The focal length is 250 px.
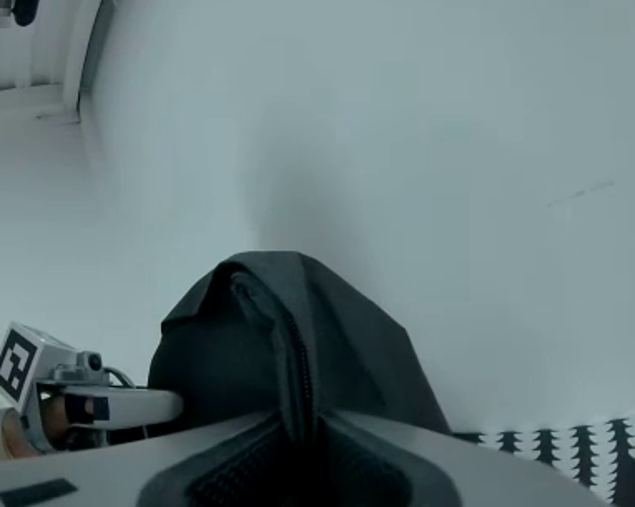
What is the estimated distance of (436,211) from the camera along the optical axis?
0.343 m

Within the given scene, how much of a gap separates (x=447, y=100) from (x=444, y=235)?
187mm

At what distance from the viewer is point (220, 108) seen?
1.745 ft

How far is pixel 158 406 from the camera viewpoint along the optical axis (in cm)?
15.1

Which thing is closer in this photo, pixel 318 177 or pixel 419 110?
pixel 419 110

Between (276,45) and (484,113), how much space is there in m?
0.391

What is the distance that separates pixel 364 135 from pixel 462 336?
1.161 feet

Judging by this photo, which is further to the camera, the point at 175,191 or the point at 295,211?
the point at 175,191

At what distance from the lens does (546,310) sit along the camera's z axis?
27.6 cm

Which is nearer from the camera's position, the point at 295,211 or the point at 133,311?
the point at 295,211

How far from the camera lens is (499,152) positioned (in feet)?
0.904

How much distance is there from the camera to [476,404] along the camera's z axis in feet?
1.167

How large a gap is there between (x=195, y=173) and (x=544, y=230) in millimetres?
743

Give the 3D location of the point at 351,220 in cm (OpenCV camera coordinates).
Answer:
(5.8, -5.7, 42.6)

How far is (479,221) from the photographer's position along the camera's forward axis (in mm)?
312

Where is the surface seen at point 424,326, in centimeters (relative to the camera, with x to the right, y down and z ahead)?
(18.1, 12.1, 39.2)

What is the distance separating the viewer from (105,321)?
96.2 cm

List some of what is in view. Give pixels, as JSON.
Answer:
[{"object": "backpack", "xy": [311, 331]}]
